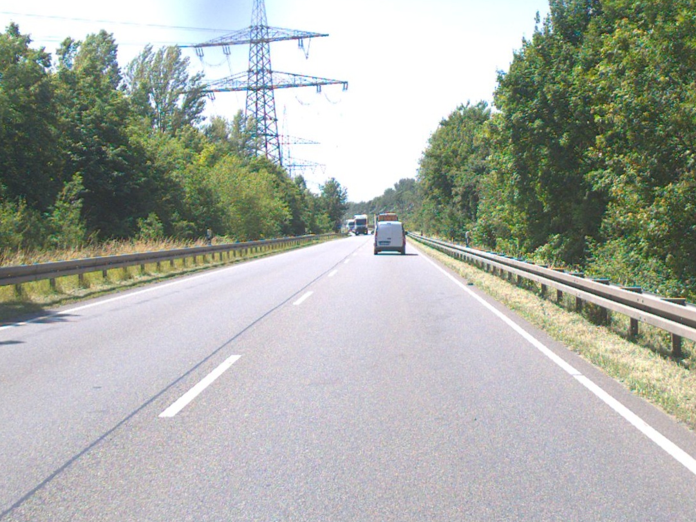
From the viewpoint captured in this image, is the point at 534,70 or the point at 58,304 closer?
the point at 58,304

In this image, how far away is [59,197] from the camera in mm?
47093

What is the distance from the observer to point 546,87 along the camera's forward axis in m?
37.6

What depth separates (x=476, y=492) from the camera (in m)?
6.11

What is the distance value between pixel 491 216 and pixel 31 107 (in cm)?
2814

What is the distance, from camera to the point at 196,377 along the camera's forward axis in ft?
34.3

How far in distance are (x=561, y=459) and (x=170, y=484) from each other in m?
2.53

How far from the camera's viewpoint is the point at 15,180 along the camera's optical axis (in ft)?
148

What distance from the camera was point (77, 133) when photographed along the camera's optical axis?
169 feet

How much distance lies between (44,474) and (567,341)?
8591 millimetres

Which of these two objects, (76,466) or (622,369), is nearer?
(76,466)

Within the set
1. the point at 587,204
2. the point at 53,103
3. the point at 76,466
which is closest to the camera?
the point at 76,466

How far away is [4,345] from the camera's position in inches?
519

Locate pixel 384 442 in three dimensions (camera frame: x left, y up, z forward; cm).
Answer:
(-26, -120, 727)

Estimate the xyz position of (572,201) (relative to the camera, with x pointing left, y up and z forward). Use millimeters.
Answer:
(-9050, 2300, 41466)

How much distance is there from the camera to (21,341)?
13.8m

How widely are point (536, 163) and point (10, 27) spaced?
2428 centimetres

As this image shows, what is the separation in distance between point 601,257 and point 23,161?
26857mm

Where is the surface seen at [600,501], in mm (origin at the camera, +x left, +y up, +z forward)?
(-1426, -1296, 5845)

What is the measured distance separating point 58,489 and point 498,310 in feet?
43.7

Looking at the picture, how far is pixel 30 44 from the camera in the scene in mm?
48141

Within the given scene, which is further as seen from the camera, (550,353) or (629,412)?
(550,353)

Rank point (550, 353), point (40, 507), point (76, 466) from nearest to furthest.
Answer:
1. point (40, 507)
2. point (76, 466)
3. point (550, 353)
